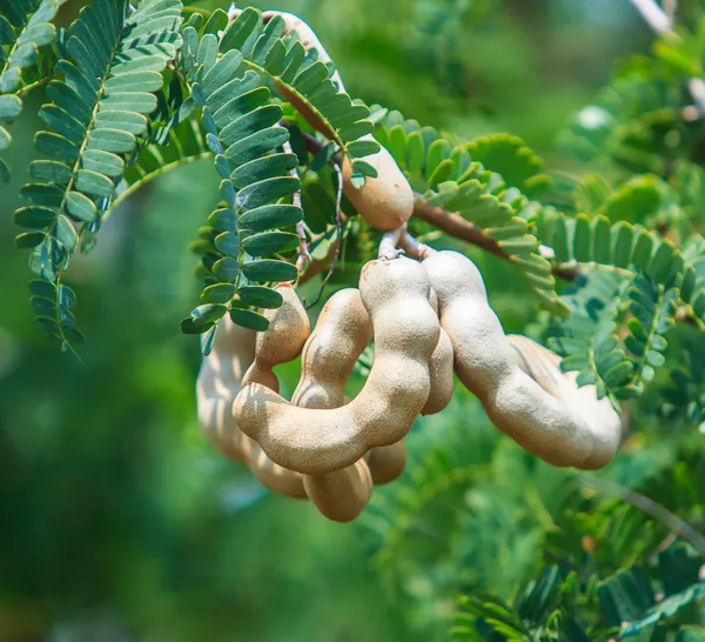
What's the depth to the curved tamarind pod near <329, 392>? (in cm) 49.7 cm
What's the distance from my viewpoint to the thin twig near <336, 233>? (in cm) 55.5 cm
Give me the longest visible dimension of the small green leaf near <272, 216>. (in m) 0.020 m
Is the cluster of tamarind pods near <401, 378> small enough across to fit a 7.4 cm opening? nope
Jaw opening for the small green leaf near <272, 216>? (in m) 0.007 m
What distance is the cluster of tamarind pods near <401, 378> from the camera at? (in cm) 47.4 cm
